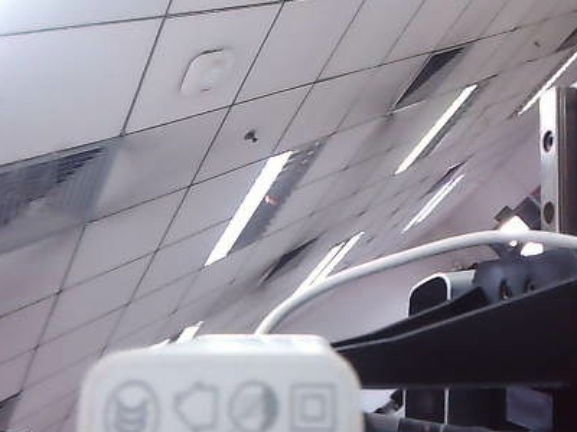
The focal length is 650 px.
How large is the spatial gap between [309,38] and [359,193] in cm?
265.4

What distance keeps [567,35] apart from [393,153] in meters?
1.98

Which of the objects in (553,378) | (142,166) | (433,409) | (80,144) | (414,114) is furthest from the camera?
(414,114)

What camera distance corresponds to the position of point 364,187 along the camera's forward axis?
5345 mm

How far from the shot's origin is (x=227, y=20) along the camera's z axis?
237.1cm

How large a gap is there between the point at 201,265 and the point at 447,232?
3787 millimetres

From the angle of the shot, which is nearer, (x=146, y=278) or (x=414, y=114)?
(x=146, y=278)

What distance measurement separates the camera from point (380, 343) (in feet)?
0.49

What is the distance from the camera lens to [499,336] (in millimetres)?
142

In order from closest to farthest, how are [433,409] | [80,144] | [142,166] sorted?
[433,409] → [80,144] → [142,166]

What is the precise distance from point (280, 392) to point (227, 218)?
395.4 centimetres

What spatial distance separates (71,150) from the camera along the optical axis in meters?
2.42

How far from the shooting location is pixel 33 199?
254.1cm

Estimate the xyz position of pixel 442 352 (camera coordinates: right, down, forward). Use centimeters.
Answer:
(3.4, 3.0, 14.6)

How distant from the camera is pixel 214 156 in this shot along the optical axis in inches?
127.36

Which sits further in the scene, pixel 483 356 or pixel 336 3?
pixel 336 3

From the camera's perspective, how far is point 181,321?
5066mm

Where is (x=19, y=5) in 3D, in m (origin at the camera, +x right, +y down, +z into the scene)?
(-0.712, -0.560, 1.723)

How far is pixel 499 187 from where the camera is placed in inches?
278.49

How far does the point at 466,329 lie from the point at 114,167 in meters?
2.70

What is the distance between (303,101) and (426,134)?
2.18m

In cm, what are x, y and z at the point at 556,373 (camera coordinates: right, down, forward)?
(5.5, 3.2, 13.7)
